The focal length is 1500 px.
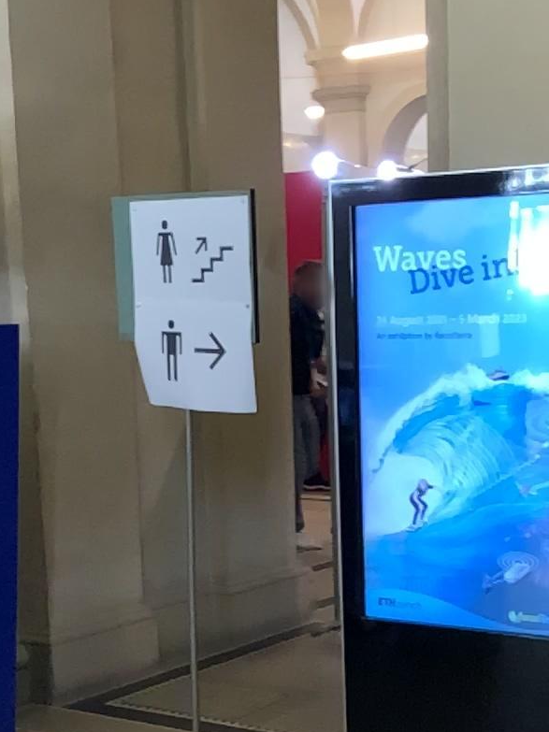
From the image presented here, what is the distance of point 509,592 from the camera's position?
377 centimetres

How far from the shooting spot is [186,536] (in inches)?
166

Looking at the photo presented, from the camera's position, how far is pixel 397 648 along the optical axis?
400cm

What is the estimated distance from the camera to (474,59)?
4.25 metres

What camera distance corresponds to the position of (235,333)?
418 cm

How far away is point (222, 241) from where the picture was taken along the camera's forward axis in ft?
13.6

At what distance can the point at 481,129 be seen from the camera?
14.0ft

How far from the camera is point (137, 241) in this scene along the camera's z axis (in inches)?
163

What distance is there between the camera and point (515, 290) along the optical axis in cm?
371
